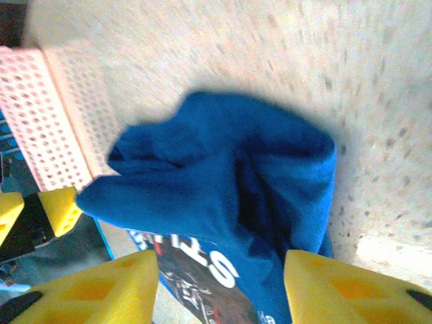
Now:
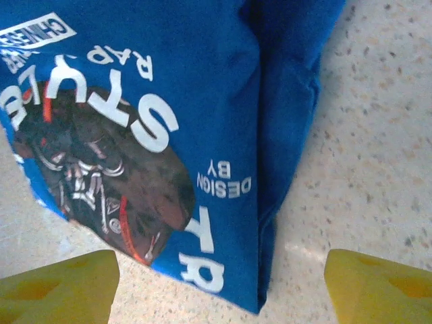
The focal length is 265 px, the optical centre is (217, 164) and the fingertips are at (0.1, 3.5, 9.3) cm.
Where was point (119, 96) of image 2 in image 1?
[198, 247]
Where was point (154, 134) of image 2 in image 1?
[224, 276]
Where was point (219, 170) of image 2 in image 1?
[268, 320]
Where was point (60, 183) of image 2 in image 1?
[175, 288]
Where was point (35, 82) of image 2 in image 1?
[148, 233]
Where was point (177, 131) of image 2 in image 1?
[238, 278]
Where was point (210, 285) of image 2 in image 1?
out of view
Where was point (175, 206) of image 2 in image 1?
[247, 323]
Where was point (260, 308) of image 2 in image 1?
out of view
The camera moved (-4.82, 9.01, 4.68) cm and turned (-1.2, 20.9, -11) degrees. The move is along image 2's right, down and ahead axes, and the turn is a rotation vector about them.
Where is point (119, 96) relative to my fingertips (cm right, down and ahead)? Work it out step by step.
Match in image 1: (198, 247)
Lens distortion: small
Without the rotation = (198, 247) rotated by (1.2, -20.9, 11) degrees = (77, 234)
Disparity in y = 234 - 96 = 138 px
Pixels from centre = 234 - 164 = 70 px
Depth = (focal length · move down - pixels from centre · move ahead) / disparity = (265 · 9.01 - 70 · 4.68) / 138 = (2387.65 - 327.6) / 138 = 2060.05 / 138 = 14.9 cm
Right of the camera = (x - centre x) · depth / focal length = (119 - 217) · 14.9 / 265 = -5.5 cm
Down from the camera = (y - centre y) · depth / focal length = (96 - 164) · 14.9 / 265 = -3.8 cm
From the fingertips = (right, down, depth) - fingertips = (-5.5, -3.8, 14.9) - (0.1, 3.5, 9.3) = (-5.6, -7.3, 5.6) cm
Between the fingers? no
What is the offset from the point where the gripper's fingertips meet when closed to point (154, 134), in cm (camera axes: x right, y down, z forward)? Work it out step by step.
Match in image 1: (224, 276)
Lens distortion: small
Without the rotation = (224, 276) rotated by (1.2, -20.9, 11) degrees = (101, 267)
Disparity in y = 267 - 134 = 133 px
Pixels from centre = 267 - 164 = 103 px
Depth = (focal length · move down - pixels from centre · move ahead) / disparity = (265 · 9.01 - 103 · 4.68) / 133 = (2387.65 - 482.04) / 133 = 1905.61 / 133 = 14.3 cm
Right of the camera = (x - centre x) · depth / focal length = (154 - 217) · 14.3 / 265 = -3.4 cm
Down from the camera = (y - centre y) · depth / focal length = (134 - 164) · 14.3 / 265 = -1.6 cm
From the fingertips = (right, down, depth) - fingertips = (-3.4, -1.6, 14.3) - (0.1, 3.5, 9.3) = (-3.5, -5.1, 5.0) cm
Between the fingers? no
